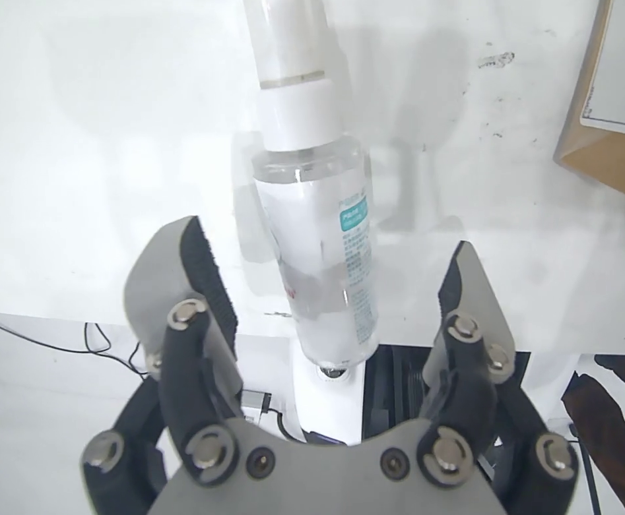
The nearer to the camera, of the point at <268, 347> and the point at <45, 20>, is the point at <45, 20>.
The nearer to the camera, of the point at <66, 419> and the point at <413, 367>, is the point at <413, 367>.
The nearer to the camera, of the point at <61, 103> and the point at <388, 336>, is the point at <61, 103>.
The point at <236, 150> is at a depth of 12.9 centimeters.
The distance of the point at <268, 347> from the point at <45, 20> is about 99.9 centimeters.
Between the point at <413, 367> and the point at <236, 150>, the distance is 65.5 centimeters.
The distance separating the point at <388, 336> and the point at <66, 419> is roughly 172.2 centimeters.
